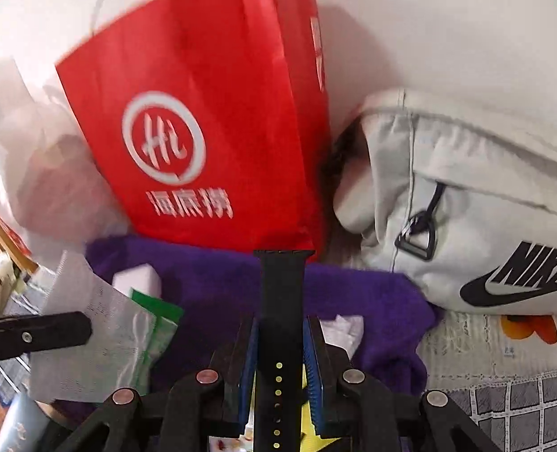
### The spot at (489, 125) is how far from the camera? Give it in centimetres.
13.8 centimetres

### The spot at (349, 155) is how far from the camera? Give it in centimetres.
25.5 centimetres

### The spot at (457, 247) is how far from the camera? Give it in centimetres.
17.6 centimetres

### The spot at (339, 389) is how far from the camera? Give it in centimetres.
7.2 centimetres

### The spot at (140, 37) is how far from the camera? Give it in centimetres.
14.9 centimetres

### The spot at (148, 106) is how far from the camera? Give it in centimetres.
18.7 centimetres

